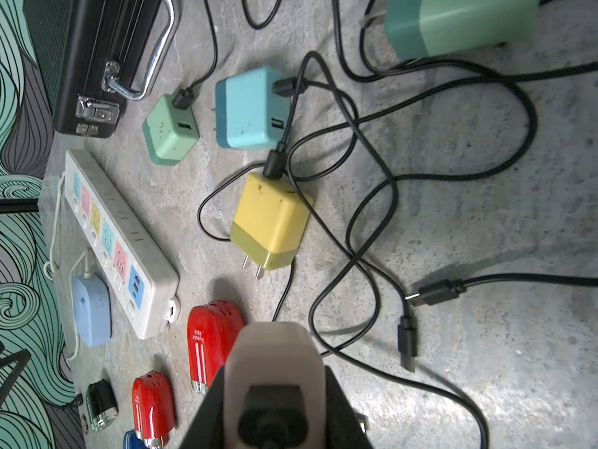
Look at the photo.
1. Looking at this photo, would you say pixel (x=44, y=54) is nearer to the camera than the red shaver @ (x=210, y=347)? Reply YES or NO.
NO
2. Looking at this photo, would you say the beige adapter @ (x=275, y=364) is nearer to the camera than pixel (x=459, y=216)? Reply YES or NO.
YES
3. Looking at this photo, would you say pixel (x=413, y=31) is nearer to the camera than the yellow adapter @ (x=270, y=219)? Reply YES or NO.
YES
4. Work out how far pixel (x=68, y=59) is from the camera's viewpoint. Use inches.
9.9
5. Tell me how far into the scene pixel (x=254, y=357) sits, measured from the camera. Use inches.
2.9
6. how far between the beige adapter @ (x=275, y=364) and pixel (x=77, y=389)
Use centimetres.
79.9
